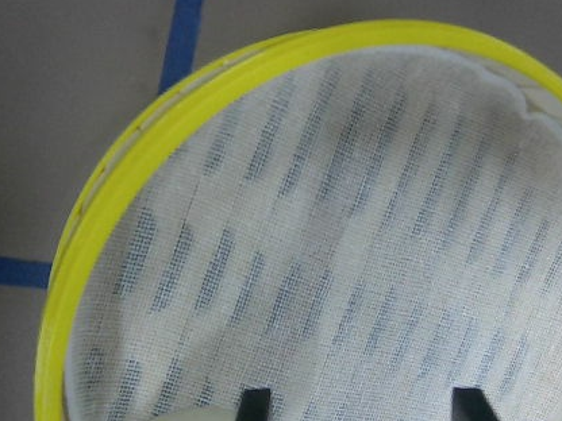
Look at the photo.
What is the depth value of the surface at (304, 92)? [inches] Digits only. 8.5
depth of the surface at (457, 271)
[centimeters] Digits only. 24.8
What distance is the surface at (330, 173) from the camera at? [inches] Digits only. 8.9
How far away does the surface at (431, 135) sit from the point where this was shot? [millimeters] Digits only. 232
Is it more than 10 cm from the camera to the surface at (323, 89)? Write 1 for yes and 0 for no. 1
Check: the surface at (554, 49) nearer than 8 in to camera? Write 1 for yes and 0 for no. 0
